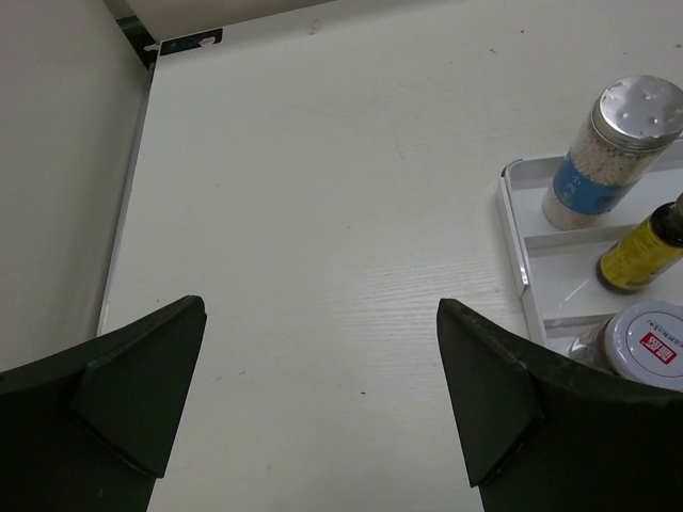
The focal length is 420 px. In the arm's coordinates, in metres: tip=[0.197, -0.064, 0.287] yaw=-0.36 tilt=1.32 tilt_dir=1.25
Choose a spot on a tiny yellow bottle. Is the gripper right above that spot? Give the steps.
Tiny yellow bottle: pixel (653, 245)
Spot straight below the gripper: (379, 398)
Gap right in the picture ≈ 0.217 m
Gap up in the picture ≈ 0.093 m
Picture right, in the arm's axes = (cos(yaw), sin(yaw)) = (cos(-0.36), sin(-0.36)) = (0.936, -0.352)
Picture up, in the arm's axes = (-sin(yaw), cos(yaw)) = (0.352, 0.936)
Move = gap right × picture right + gap up × picture up = 0.217 × (0.936, -0.352) + 0.093 × (0.352, 0.936) = (0.236, 0.011) m
New position = tip + move = (0.197, -0.064) + (0.236, 0.011) = (0.433, -0.053) m
Length of the move = √(0.236² + 0.011²) = 0.236 m
Lined up (within 0.02 m)? 0.236 ≥ 0.02, so no
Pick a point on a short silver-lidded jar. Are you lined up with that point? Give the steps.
Short silver-lidded jar: pixel (634, 122)
Spot straight below the gripper: (379, 398)
Gap right in the picture ≈ 0.197 m
Gap up in the picture ≈ 0.162 m
Picture right, in the arm's axes = (cos(yaw), sin(yaw)) = (cos(-0.36), sin(-0.36)) = (0.936, -0.352)
Picture up, in the arm's axes = (-sin(yaw), cos(yaw)) = (0.352, 0.936)
Move = gap right × picture right + gap up × picture up = 0.197 × (0.936, -0.352) + 0.162 × (0.352, 0.936) = (0.241, 0.082) m
New position = tip + move = (0.197, -0.064) + (0.241, 0.082) = (0.438, 0.018) m
Length of the move = √(0.241² + 0.082²) = 0.255 m
Lined up (within 0.02 m)? 0.255 ≥ 0.02, so no
